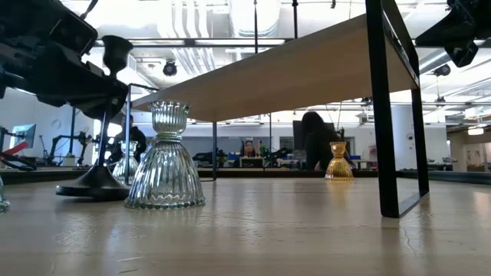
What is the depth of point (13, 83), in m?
0.284
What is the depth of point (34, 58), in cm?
25.5
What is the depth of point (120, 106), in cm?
37.3
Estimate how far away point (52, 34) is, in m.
0.283
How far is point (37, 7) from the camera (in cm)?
31.3
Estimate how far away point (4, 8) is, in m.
0.294
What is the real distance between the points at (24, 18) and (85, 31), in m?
0.074
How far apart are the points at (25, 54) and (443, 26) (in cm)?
60.6
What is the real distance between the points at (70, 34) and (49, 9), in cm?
3.1
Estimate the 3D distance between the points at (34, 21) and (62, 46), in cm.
6.2
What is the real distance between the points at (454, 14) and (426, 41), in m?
0.053
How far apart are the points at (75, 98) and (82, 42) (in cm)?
9.6
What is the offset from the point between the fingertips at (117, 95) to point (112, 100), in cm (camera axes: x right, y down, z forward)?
-0.7, 0.5, 0.3
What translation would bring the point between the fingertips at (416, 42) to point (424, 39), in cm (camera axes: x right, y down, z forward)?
0.5, -0.1, -1.2
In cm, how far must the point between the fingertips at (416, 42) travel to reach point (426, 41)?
1.6
